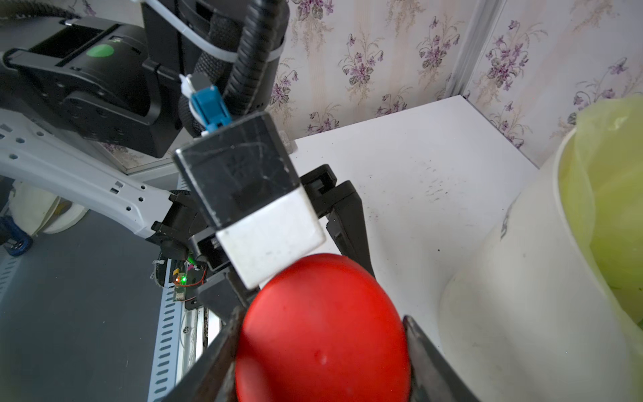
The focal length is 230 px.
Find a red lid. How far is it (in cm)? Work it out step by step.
Pixel: (322, 342)
Opposite edges: (242, 327), (403, 327)
Span in pixels = 403 − 242 = 161 px
True span ≈ 6.0 cm
Distance from the camera = focal length × true span / span in pixels = 230 × 6.0 / 161 = 8.6 cm
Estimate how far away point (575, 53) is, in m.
0.438
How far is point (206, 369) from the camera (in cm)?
6.6
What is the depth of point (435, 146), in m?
0.587
